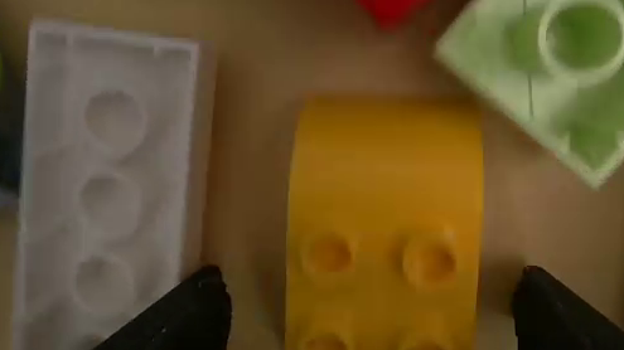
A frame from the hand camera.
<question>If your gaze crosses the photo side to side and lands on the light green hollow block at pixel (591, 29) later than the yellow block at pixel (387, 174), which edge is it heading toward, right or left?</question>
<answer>Right.</answer>
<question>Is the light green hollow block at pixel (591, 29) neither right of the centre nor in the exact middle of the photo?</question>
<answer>No.</answer>
